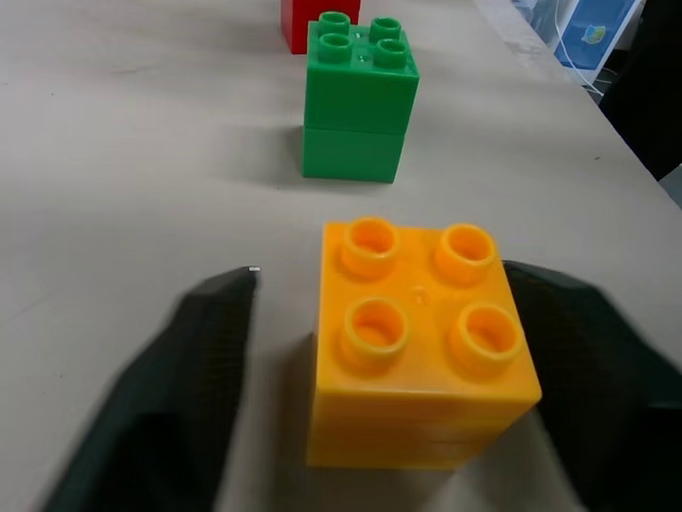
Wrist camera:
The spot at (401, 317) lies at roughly three inches from the camera.
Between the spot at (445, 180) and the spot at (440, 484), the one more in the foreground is the spot at (440, 484).
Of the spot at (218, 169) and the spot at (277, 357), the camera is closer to the spot at (277, 357).
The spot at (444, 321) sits three inches from the camera.
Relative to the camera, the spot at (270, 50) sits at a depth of eight inches.
